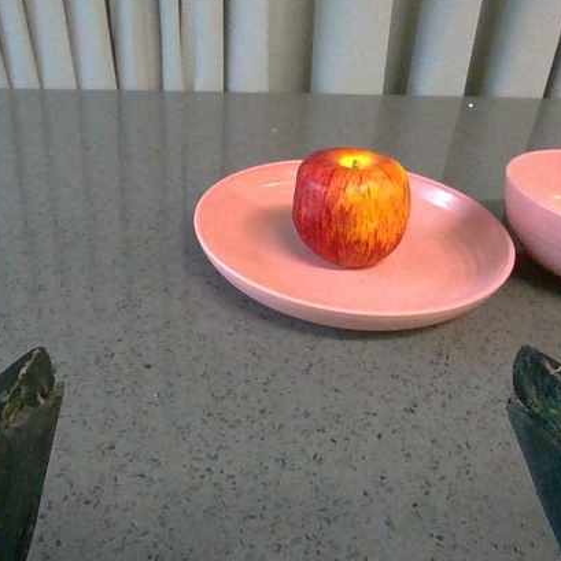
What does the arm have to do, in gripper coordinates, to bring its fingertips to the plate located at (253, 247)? 1.0 centimetres to the right, 11.1 centimetres down, 22.4 centimetres forward
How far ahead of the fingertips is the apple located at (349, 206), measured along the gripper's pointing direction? Around 18.5 centimetres
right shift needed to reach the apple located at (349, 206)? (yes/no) Yes
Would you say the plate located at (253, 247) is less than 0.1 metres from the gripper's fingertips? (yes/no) No
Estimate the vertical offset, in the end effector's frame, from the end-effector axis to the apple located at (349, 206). 6.2 centimetres down
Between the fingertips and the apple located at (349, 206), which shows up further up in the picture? The apple located at (349, 206)
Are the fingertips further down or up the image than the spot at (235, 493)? Up
